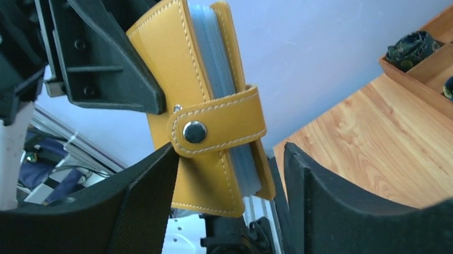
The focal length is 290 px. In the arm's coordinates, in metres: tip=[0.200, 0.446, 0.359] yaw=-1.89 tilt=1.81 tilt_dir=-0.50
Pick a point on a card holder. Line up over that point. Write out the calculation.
Card holder: pixel (188, 50)
Spot straight below the gripper: (231, 149)
Error right in the picture ≈ 0.017 m (as if seen from straight overhead; perspective puts the point's pixel left of the landing spot)
Error up in the picture ≈ 0.002 m
Picture right, in the arm's axes = (cos(yaw), sin(yaw)) = (cos(-1.89), sin(-1.89)) = (-0.314, -0.949)
Picture up, in the arm's axes = (-sin(yaw), cos(yaw)) = (0.949, -0.314)
Move = error right × picture right + error up × picture up = 0.017 × (-0.314, -0.949) + 0.002 × (0.949, -0.314) = (-0.003, -0.017) m
Target = tip + move = (0.200, 0.446) + (-0.003, -0.017) = (0.197, 0.429) m
Distance to move = √((-0.003)² + (-0.017)²) = 0.017 m
Lined up before the move (within 0.02 m)? 0.017 < 0.02, so yes
